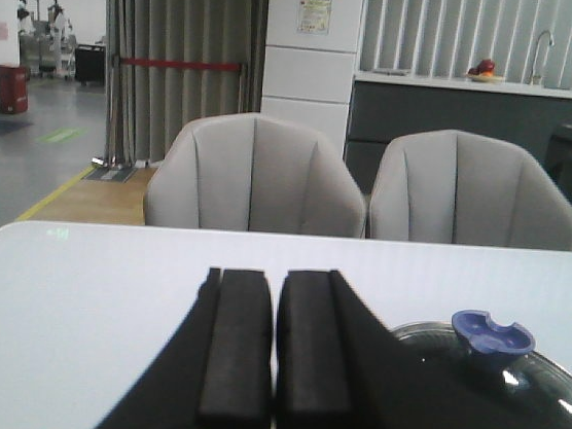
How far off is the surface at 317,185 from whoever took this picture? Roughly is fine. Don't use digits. One hundred fifteen centimetres.
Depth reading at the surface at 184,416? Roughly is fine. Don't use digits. Seven centimetres.
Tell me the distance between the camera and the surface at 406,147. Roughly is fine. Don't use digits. One hundred twenty-two centimetres.
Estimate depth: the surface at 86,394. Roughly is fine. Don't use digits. Forty-nine centimetres.
